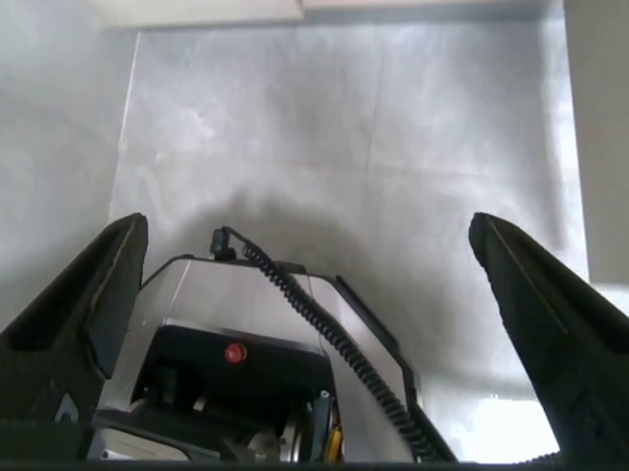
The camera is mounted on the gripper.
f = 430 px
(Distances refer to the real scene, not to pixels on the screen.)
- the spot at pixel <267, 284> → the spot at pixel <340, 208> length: 29.1cm
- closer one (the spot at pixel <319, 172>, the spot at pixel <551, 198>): the spot at pixel <551, 198>
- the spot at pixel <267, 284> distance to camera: 55.9cm
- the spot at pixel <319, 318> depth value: 53.4cm
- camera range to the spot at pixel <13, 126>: 68.9cm
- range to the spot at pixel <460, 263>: 73.9cm
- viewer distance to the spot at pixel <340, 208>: 80.4cm
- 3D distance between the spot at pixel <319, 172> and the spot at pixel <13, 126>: 54.4cm
